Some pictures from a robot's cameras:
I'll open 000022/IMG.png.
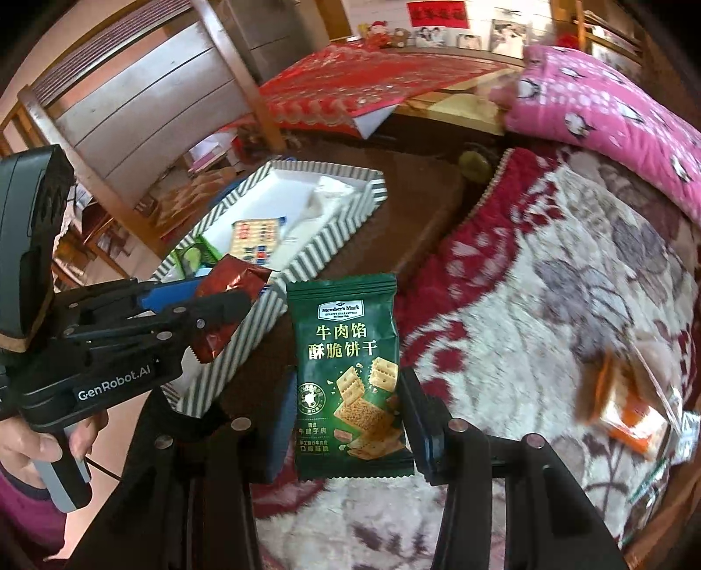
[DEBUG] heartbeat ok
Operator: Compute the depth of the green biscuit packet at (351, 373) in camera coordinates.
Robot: 112 millimetres
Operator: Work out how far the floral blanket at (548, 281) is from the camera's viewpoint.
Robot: 206 millimetres
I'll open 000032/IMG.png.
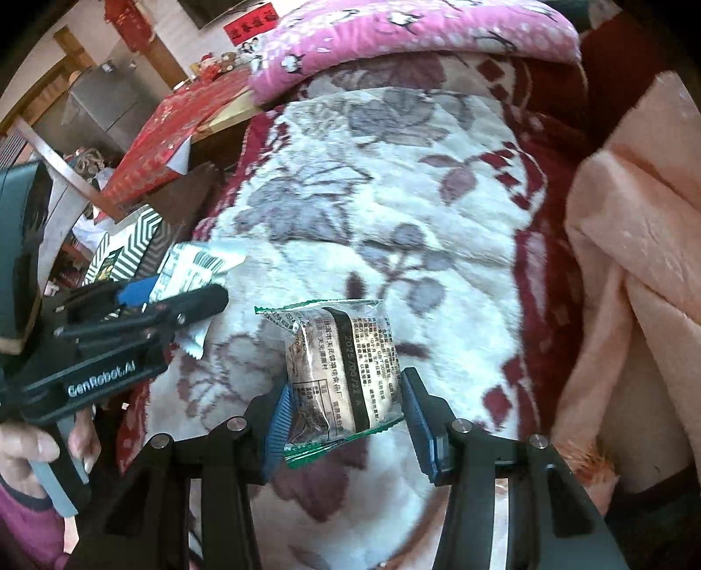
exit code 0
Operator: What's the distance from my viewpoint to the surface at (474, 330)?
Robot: 152 millimetres
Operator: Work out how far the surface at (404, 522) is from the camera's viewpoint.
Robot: 118 millimetres
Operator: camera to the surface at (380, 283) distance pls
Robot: 182 millimetres
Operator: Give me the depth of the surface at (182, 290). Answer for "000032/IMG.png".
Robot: 145 millimetres
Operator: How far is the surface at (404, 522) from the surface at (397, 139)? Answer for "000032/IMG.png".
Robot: 340 millimetres
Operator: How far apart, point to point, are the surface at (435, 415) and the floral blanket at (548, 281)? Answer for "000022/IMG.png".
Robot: 215 millimetres
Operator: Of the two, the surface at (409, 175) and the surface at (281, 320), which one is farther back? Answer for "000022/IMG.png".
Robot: the surface at (409, 175)
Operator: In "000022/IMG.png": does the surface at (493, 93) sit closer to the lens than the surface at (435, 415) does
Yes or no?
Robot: no
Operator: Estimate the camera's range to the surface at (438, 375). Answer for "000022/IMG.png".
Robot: 201 millimetres
